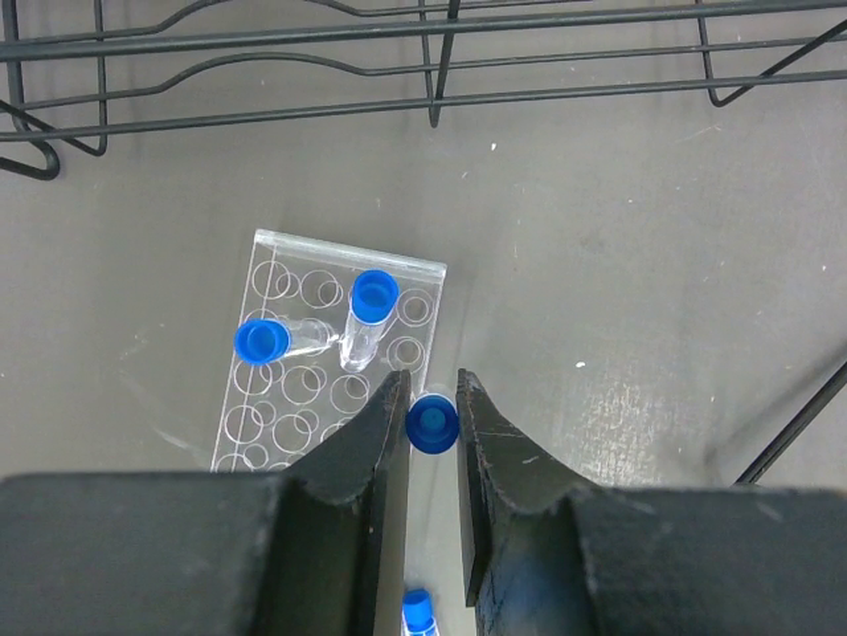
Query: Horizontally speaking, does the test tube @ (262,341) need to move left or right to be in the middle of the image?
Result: right
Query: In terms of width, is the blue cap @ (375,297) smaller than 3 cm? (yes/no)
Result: yes
